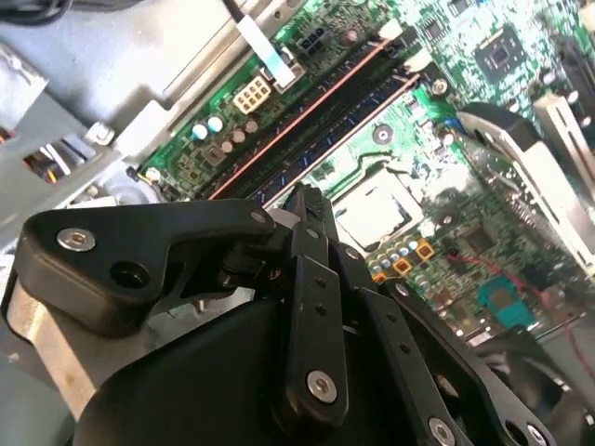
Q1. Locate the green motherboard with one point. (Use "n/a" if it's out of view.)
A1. [446, 186]

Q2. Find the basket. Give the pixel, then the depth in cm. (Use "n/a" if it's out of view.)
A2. n/a

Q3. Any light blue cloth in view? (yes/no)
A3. No

